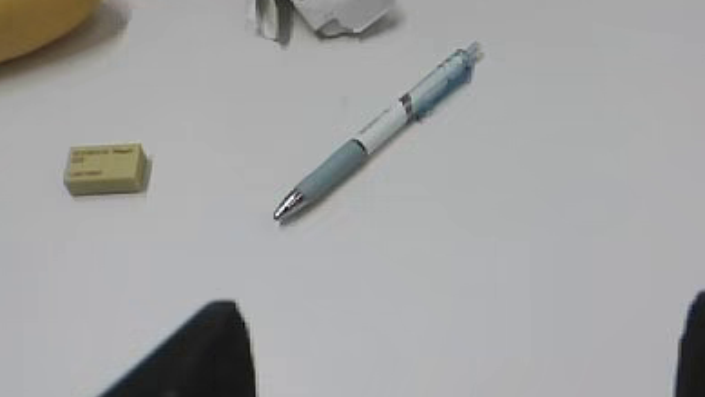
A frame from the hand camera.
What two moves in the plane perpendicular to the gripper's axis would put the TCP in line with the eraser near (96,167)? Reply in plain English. Shift 6.5 inches left and 3.5 inches down.
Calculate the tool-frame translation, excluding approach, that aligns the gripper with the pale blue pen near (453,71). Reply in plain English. It's 0.1 inches left and 2.5 inches down.
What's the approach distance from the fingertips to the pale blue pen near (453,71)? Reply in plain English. That'd be 13.2 inches.
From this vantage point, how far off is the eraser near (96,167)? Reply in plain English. That's 15.9 inches.
